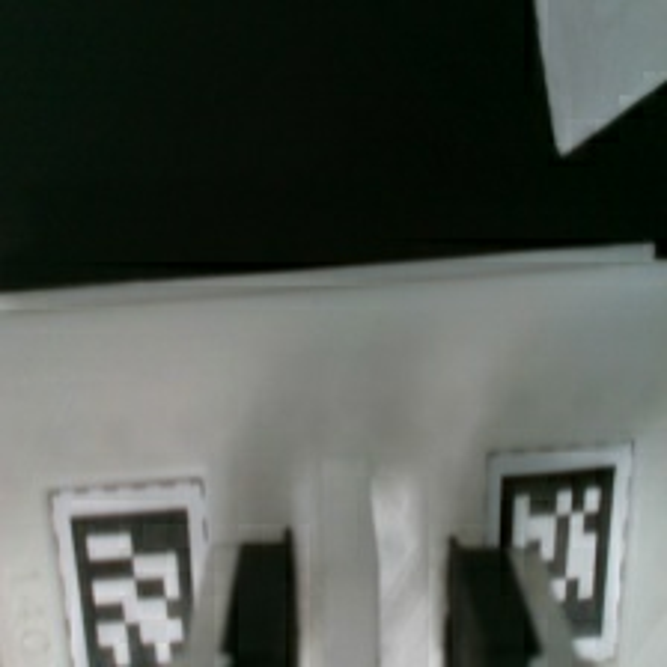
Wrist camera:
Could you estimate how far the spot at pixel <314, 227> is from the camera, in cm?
8.6 centimetres.
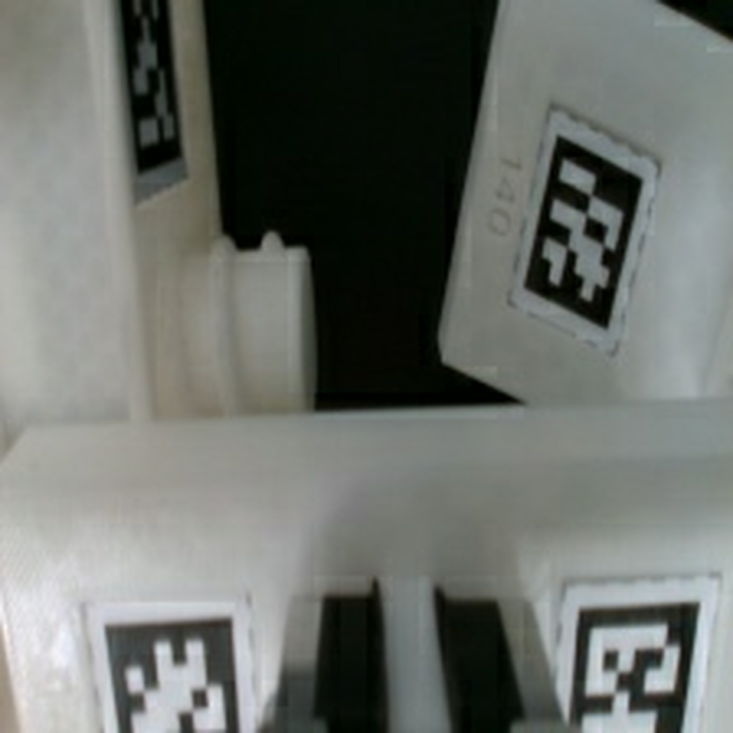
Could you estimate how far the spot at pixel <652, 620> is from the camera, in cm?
7.6 centimetres.
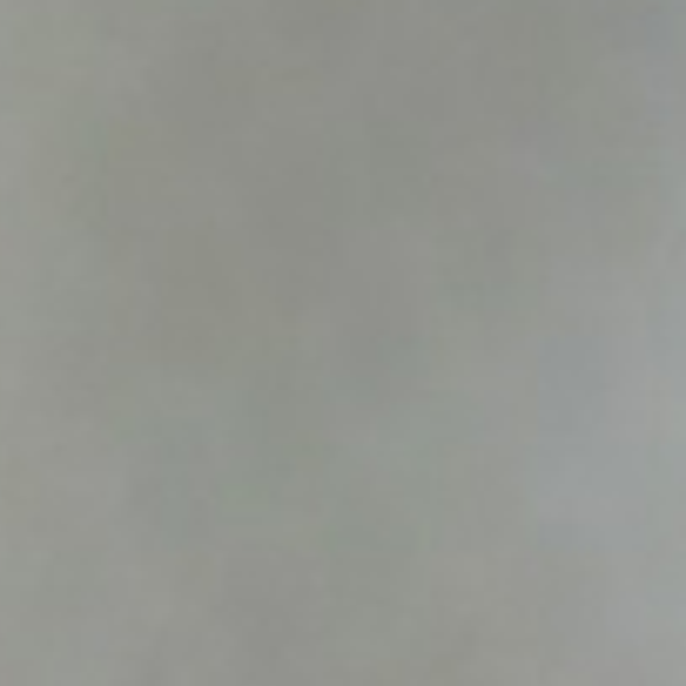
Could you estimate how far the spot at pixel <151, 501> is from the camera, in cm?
6.0 centimetres.
